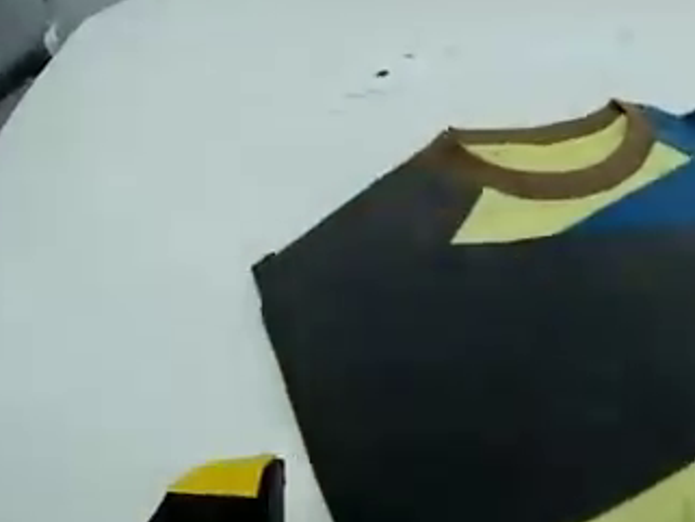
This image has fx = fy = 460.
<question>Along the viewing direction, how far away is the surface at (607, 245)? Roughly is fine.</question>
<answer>0.19 m</answer>
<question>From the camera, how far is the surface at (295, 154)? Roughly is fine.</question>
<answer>0.28 m</answer>
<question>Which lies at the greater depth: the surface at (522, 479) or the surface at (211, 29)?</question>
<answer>the surface at (211, 29)</answer>
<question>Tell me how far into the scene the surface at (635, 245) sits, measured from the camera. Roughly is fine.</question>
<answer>0.18 m</answer>
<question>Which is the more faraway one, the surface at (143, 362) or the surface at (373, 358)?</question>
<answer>the surface at (143, 362)</answer>
